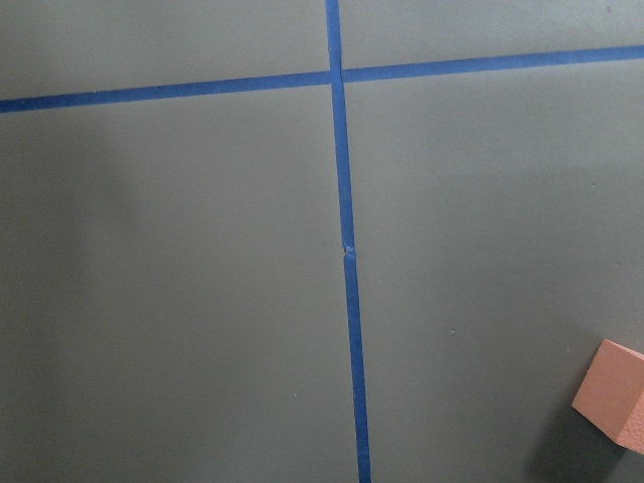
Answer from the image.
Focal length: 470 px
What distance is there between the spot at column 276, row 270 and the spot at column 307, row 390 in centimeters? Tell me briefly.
Around 10.1 centimeters.
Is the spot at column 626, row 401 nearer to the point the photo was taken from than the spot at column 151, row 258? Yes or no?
yes
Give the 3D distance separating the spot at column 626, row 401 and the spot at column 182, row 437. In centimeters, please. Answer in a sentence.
It comes to 33.4 centimeters.
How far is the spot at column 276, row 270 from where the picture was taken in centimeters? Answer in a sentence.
The depth is 37.1 centimeters.
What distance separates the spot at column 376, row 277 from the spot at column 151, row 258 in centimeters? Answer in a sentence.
The distance is about 18.0 centimeters.
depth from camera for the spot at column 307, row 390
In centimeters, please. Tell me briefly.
Estimated at 37.8 centimeters.
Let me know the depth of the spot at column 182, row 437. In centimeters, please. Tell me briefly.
Roughly 38.5 centimeters.
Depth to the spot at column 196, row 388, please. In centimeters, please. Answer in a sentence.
I'd say 38.1 centimeters.
